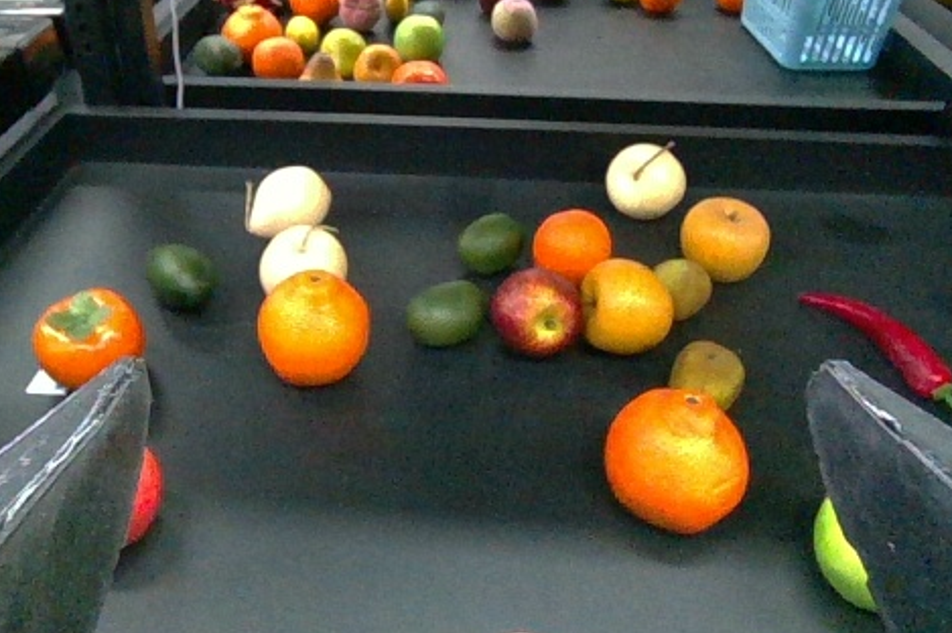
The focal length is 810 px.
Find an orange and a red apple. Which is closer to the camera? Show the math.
Orange: at (674, 451), depth ≈ 55.2 cm
Red apple: at (534, 309), depth ≈ 71.1 cm
Compare the depths: 55.2 < 71.1
Answer: orange
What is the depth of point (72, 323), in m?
0.683
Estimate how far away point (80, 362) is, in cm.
67.2
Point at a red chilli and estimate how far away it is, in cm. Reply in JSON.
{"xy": [926, 372], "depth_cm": 68.1}
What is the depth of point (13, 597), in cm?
7.2
